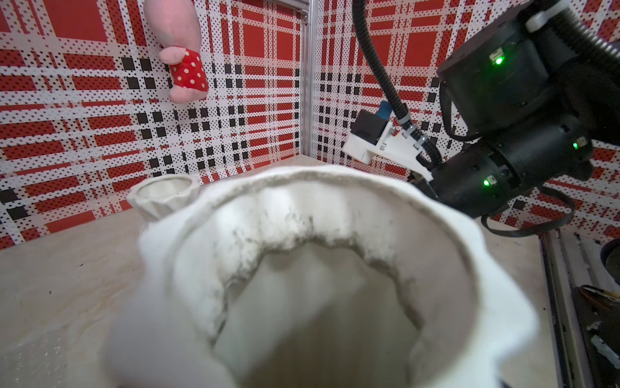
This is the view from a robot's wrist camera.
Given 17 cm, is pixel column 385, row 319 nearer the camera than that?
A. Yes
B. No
A
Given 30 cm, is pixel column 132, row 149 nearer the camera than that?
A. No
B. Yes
A
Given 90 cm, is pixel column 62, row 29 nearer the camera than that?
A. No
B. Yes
B
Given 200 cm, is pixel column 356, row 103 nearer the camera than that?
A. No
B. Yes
B
